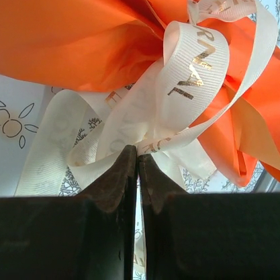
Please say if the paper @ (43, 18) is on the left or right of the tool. Left.
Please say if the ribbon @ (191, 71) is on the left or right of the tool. Right.
